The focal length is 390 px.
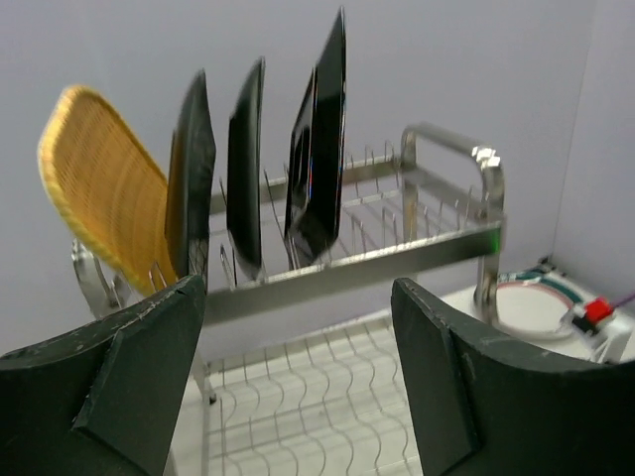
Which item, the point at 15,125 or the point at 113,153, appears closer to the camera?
the point at 113,153

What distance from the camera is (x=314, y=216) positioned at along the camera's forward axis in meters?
0.321

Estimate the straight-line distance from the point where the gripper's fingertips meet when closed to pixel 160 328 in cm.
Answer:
5.5

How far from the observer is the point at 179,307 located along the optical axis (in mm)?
124

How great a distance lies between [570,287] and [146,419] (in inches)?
35.70

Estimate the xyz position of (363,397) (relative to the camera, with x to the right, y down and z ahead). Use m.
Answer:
(0.082, 0.237, 0.591)

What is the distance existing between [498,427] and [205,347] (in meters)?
0.739

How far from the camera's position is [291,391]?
2.041 feet

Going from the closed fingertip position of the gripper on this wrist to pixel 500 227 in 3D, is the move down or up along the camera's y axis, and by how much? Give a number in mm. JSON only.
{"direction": "up", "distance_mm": 29}

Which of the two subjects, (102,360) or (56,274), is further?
(56,274)

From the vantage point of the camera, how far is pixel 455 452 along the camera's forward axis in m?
0.082

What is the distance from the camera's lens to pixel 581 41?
0.700 m

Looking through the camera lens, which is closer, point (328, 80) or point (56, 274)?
point (328, 80)

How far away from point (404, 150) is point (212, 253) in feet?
1.140

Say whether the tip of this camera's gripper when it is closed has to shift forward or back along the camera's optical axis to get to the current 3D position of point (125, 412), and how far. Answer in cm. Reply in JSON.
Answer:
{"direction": "back", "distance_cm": 6.0}

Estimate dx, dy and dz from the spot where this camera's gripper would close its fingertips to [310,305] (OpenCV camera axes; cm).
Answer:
(0.5, 11.1, 62.9)

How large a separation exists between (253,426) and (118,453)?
54.0 centimetres

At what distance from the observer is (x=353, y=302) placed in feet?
2.654

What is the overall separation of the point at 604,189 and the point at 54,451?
92.7 centimetres

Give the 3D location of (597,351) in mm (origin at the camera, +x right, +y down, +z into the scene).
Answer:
(267, 102, 357)

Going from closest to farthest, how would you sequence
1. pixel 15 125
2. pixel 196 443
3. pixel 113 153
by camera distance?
pixel 113 153 → pixel 15 125 → pixel 196 443

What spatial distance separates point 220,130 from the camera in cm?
58.7

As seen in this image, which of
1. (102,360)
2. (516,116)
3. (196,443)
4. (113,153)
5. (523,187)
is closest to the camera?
(102,360)

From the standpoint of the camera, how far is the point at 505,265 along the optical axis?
0.881 m

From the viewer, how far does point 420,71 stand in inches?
25.10

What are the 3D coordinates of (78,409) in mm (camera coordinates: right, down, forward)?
(-43, 31, 72)

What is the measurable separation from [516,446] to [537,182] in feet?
2.890
